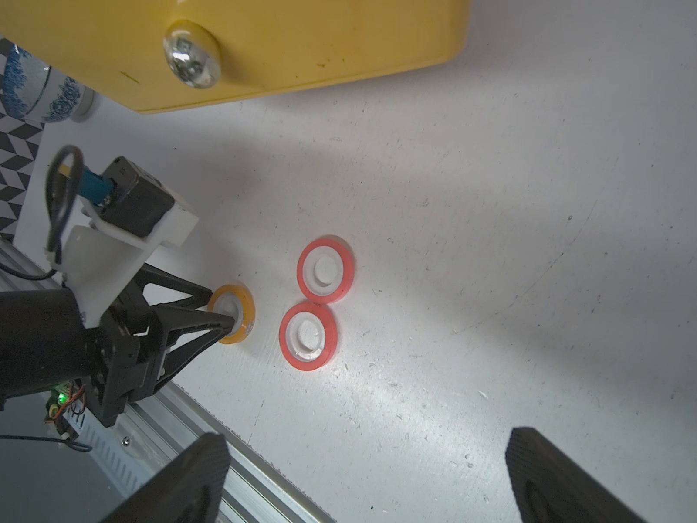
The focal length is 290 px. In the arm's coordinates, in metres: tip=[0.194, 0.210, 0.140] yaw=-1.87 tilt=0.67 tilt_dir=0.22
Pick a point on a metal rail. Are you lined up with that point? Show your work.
Metal rail: at (180, 421)
Spot straight below the gripper: (416, 365)
Error right in the picture ≈ -0.237 m
Error up in the picture ≈ -0.070 m
Picture right, in the arm's axes = (cos(yaw), sin(yaw)) = (cos(-1.87), sin(-1.87)) = (-0.295, -0.956)
Picture up, in the arm's axes = (-sin(yaw), cos(yaw)) = (0.956, -0.295)
Move = error right · picture right + error up · picture up = -0.237 · (-0.295, -0.956) + (-0.070) · (0.956, -0.295) = (0.003, 0.247) m
Goal = tip + move = (0.194, 0.210) + (0.003, 0.247) = (0.197, 0.457) m
Distance to move = √(0.003² + 0.247²) = 0.247 m
Lined up (within 0.02 m)? 0.247 ≥ 0.02, so no
